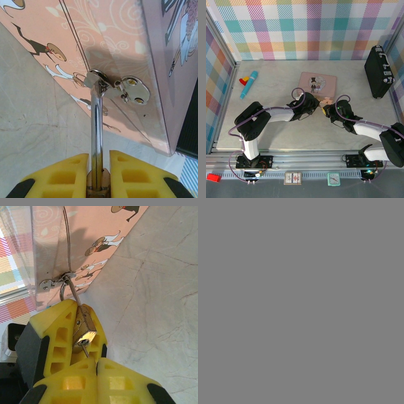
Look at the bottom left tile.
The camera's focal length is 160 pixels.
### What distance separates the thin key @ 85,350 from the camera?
126 mm

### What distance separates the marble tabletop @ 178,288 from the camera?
124 mm

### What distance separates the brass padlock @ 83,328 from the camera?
116 mm

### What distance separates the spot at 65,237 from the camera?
109 mm

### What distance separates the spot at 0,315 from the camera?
760 mm

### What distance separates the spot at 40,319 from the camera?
122 mm

